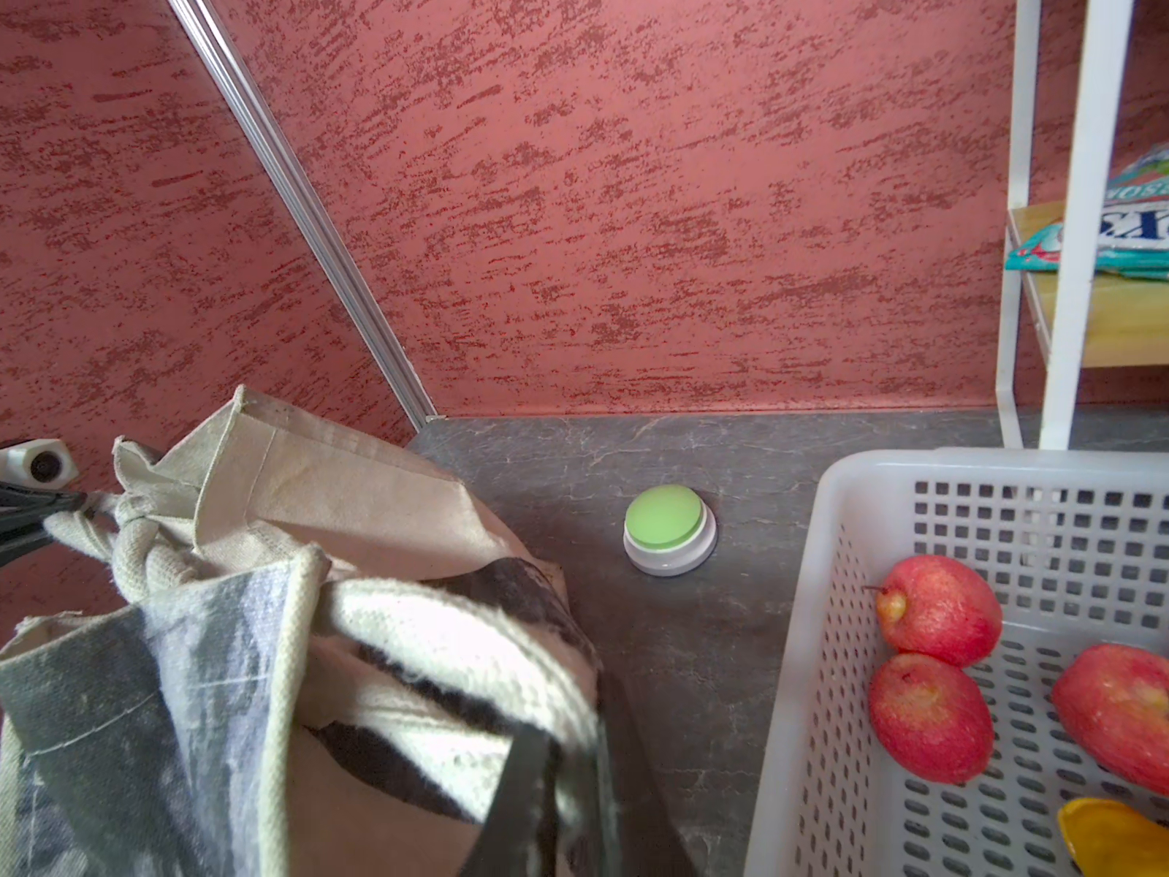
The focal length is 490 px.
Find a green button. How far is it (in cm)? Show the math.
Pixel: (662, 516)
Edge pixels: (625, 526), (702, 507)
Span in the image = sqrt((702 - 625)^2 + (526 - 507)^2) = 79 px
Real span: about 7.0 cm
Distance = focal length * real span / span in the image = 490 * 7.0 / 79 = 43.4 cm
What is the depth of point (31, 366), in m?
0.507
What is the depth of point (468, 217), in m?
0.623
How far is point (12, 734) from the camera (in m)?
0.160
